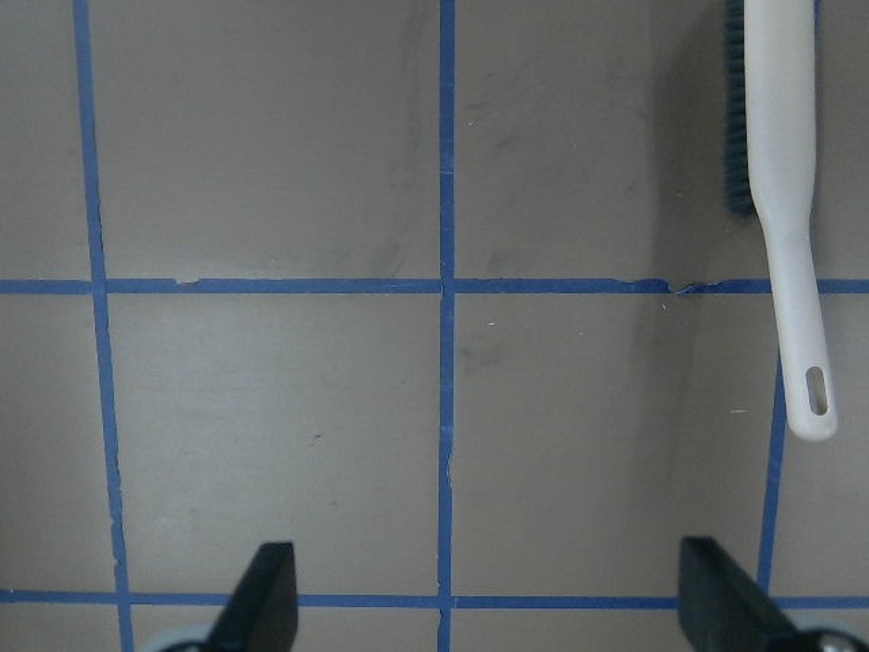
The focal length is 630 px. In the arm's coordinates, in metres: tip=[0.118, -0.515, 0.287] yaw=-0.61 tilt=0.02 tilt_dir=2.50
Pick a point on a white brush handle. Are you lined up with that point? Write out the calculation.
White brush handle: pixel (780, 26)
Where the gripper would land: (464, 370)
Gap right in the image ≈ 0.182 m
Gap up in the image ≈ 0.209 m
Image right, in the arm's axes = (cos(yaw), sin(yaw)) = (cos(-0.61), sin(-0.61)) = (0.820, -0.573)
Image up, in the arm's axes = (-sin(yaw), cos(yaw)) = (0.573, 0.820)
Move = gap right × image right + gap up × image up = 0.182 × (0.820, -0.573) + 0.209 × (0.573, 0.820) = (0.269, 0.067) m
Target = tip + move = (0.118, -0.515) + (0.269, 0.067) = (0.387, -0.448) m
Distance to move = √(0.269² + 0.067²) = 0.277 m
Lined up (within 0.02 m)? 0.277 ≥ 0.02, so no
